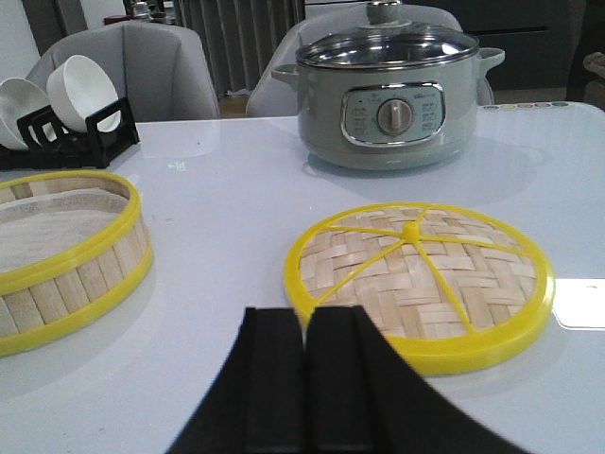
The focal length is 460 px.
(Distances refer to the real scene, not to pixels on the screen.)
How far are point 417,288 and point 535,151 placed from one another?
39.4cm

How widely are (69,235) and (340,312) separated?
0.43m

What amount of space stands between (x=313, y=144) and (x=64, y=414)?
1.386 feet

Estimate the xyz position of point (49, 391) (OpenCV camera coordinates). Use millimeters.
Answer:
(-178, 125, 334)

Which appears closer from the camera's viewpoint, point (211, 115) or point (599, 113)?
point (599, 113)

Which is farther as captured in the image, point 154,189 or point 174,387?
point 154,189

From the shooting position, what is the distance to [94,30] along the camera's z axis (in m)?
1.04

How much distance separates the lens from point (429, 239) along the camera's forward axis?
15.44 inches

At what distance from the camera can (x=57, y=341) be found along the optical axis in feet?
1.24

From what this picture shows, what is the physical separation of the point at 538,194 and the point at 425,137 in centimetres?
14.0

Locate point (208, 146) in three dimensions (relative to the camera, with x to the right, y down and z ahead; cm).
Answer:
(-15.0, -11.5, 76.6)

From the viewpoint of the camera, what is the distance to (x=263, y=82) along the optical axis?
967mm

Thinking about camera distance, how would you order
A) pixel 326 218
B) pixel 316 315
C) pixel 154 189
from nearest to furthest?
pixel 316 315 → pixel 326 218 → pixel 154 189

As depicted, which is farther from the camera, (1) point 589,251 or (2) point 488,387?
(1) point 589,251

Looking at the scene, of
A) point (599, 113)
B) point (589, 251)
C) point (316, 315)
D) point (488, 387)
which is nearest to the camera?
point (316, 315)

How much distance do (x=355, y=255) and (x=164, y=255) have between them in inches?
8.14

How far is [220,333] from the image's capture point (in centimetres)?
37.1

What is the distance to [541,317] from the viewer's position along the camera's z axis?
1.086 ft

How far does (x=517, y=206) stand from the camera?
1.671 ft

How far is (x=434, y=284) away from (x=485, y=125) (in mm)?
480

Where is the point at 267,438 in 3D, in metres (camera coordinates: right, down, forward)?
(-0.005, 0.034, 0.072)

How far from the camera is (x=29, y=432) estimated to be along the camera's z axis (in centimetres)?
30.4

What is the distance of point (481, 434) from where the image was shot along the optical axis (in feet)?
0.23
